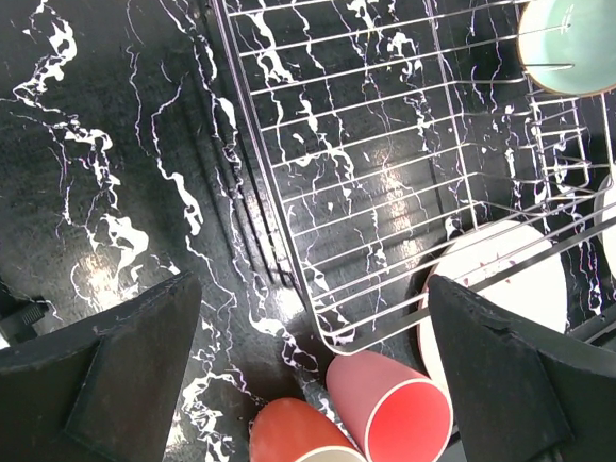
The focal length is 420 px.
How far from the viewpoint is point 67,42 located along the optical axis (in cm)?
30.3

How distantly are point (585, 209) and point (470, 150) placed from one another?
19.5cm

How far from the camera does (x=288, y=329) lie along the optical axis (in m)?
0.381

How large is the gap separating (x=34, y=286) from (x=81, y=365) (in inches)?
11.21

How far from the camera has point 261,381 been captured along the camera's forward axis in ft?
1.234

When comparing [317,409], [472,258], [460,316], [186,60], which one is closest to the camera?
[460,316]

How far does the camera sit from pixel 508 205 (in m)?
0.458

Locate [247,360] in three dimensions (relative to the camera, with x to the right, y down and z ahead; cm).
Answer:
(-5.4, 11.5, 37.0)

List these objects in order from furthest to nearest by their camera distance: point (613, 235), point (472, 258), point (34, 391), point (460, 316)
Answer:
point (613, 235) → point (472, 258) → point (460, 316) → point (34, 391)

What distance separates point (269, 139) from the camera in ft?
1.181

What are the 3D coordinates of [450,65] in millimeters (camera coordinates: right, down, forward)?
(146, -170, 416)

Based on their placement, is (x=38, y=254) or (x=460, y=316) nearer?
(x=460, y=316)

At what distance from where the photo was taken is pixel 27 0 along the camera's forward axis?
0.293m

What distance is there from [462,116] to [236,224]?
0.850 feet

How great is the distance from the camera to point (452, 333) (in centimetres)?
12.3

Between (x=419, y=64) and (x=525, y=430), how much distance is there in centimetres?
38.9

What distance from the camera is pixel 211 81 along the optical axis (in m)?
0.339

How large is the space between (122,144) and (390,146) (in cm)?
23.8

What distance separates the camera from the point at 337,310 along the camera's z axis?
0.396 meters

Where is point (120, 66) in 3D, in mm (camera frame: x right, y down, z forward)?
(-143, -125, 316)

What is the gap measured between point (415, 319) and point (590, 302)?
1.184 ft

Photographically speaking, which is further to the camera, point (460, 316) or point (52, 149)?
point (52, 149)

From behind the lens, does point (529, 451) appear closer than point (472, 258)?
Yes
